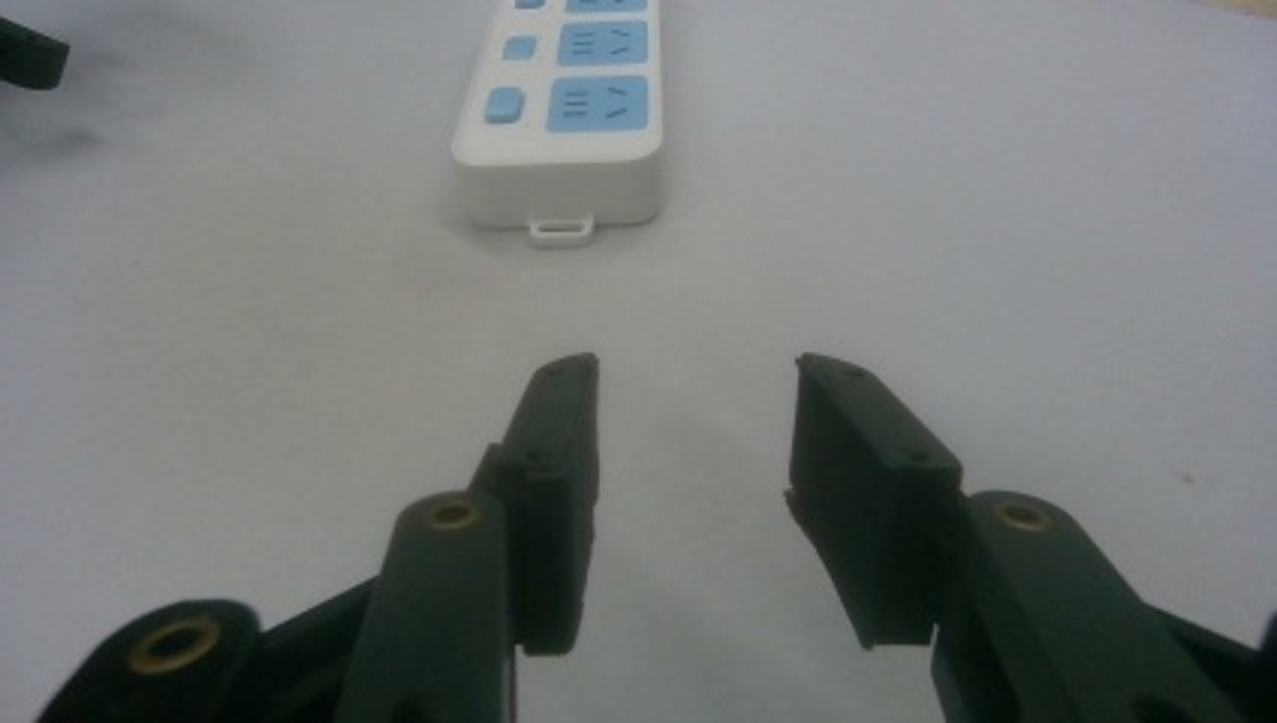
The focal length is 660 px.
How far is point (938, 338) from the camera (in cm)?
19.7
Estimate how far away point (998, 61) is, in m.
0.290
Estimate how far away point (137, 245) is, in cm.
23.5
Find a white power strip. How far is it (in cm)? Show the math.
Position in the image: (561, 137)
Opposite edges: (462, 123), (661, 123)
Apparent span = 661 − 462 = 199 px
True span ≈ 6.9 cm
Distance from the camera = focal length × true span ÷ apparent span = 660 × 6.9 ÷ 199 = 22.9 cm
